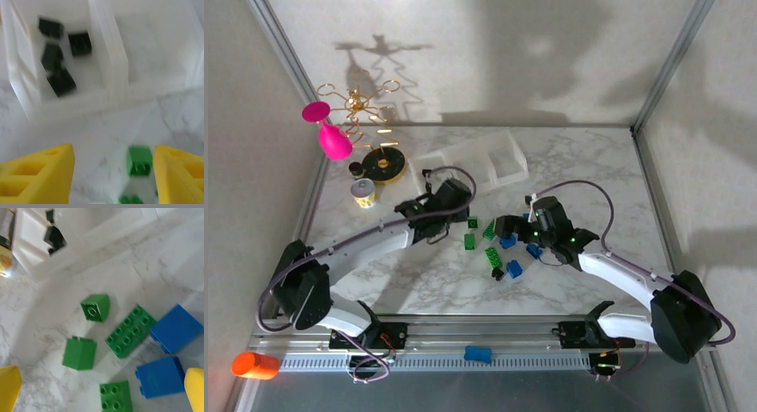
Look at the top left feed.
The gripper needs to line up with the green brick @ (139, 160); what side-to-side move does that take? No need to be exact. Answer: 34 mm to the right
My camera shows the green brick @ (139, 160); should I move up or down in this frame to point straight at it? Answer: Down
What distance separates the green brick @ (139, 160) from the camera? No need to be exact. Answer: 221 mm
